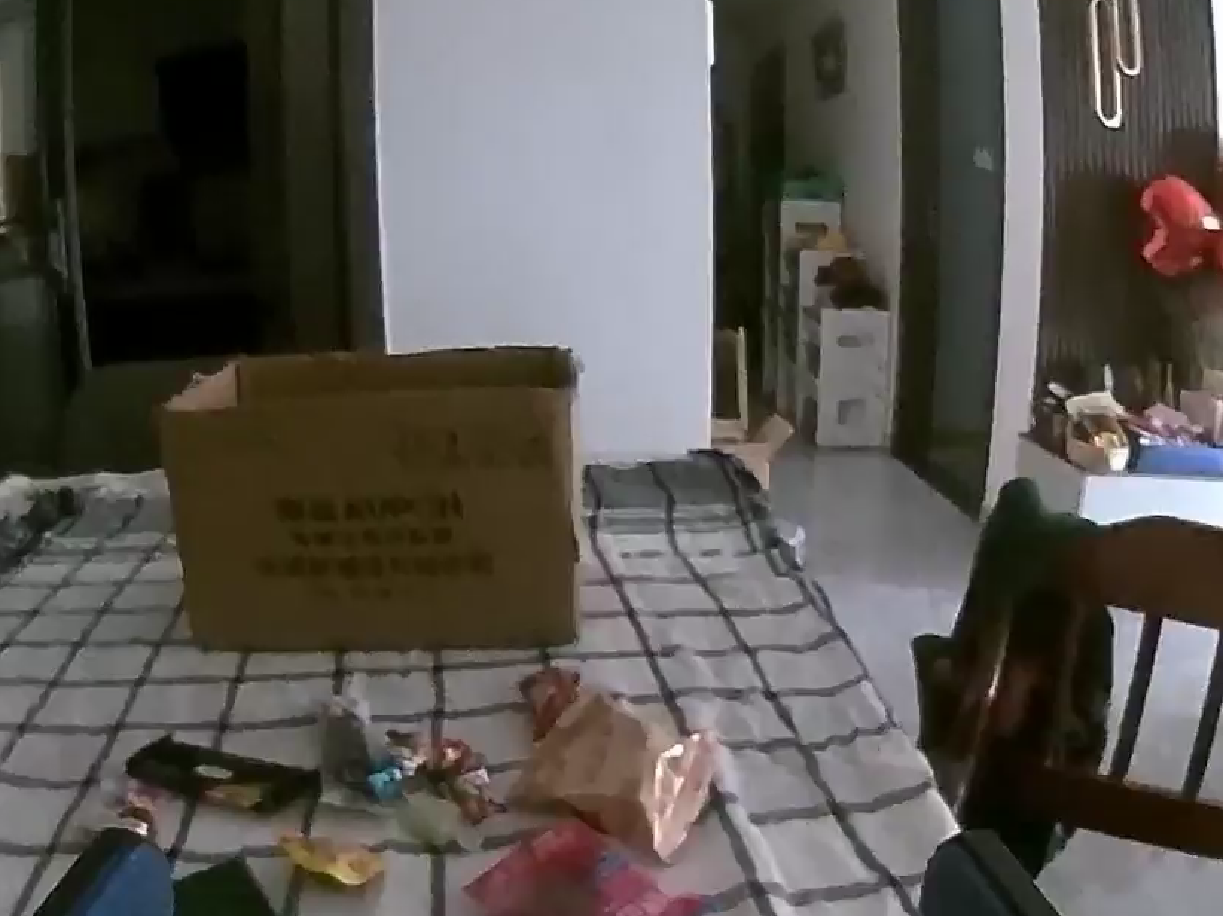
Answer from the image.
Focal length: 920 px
Which of the pink-red packet at (x=570, y=889) or the cardboard box at (x=347, y=500) could be photographed in full against the smaller backdrop? Format: JSON Answer: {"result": "the pink-red packet"}
On a crowded shelf, which would be harder to squeeze into a gap, the cardboard box at (x=347, y=500) or the pink-red packet at (x=570, y=889)? Format: JSON Answer: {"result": "the cardboard box"}
